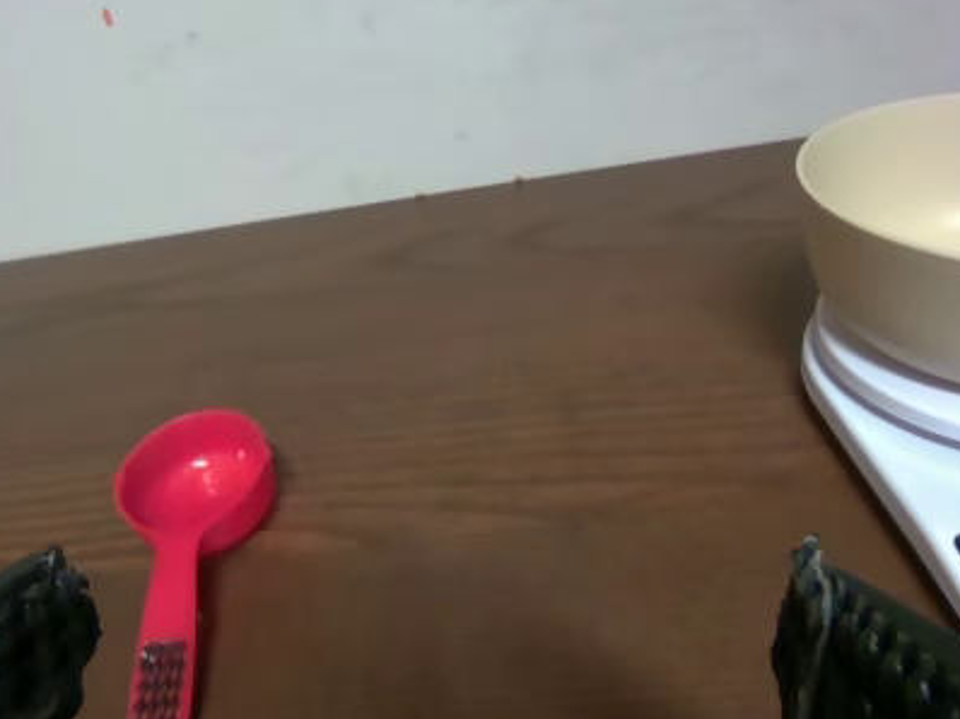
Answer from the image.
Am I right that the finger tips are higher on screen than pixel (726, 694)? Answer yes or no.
yes
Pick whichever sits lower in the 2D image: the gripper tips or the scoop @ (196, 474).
the gripper tips
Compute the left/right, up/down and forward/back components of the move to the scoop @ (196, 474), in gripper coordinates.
110 millimetres left, then 142 millimetres down, then 218 millimetres forward
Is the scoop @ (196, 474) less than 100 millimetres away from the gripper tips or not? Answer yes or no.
no
